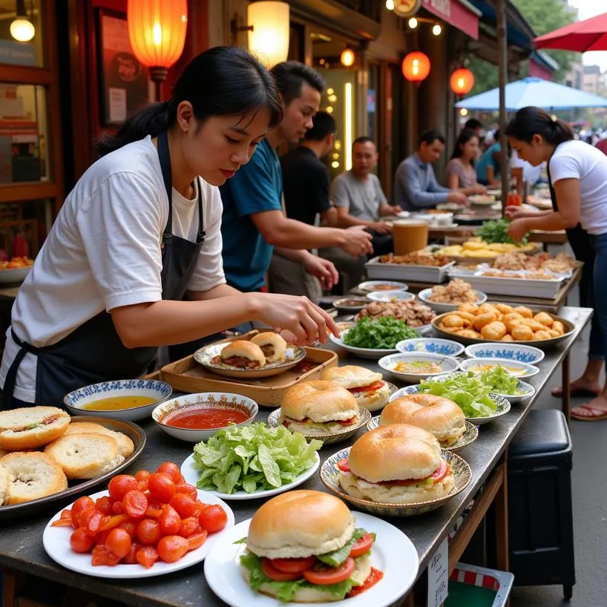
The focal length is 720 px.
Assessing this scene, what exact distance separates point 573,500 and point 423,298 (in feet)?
4.89

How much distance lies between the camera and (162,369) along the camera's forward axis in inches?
108

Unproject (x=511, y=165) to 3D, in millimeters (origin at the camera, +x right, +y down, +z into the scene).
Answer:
(3719, -2478, 12856)

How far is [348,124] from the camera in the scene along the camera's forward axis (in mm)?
11984

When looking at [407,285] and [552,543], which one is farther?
[407,285]

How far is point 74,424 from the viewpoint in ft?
7.02

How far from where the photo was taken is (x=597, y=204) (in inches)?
198

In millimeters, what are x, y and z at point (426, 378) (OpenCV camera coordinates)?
(474, 287, 2800)

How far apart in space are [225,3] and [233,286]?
4.09 m

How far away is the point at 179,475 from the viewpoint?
180 cm

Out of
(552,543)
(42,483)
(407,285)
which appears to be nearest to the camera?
(42,483)

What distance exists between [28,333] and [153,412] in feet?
1.75

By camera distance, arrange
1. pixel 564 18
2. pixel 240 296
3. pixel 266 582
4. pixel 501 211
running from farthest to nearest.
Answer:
pixel 564 18 > pixel 501 211 > pixel 240 296 > pixel 266 582

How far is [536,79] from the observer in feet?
48.8

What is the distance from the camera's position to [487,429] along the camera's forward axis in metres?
2.39

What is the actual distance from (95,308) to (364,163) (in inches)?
242

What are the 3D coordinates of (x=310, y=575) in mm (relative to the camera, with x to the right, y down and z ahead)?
(13, 538, 1443)

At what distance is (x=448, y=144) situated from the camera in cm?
1755

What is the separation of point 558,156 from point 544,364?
89.7 inches

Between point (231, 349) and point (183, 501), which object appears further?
point (231, 349)

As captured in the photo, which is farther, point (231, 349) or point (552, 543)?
point (552, 543)

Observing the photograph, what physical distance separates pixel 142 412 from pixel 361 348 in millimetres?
1221

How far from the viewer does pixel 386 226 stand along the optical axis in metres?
6.09
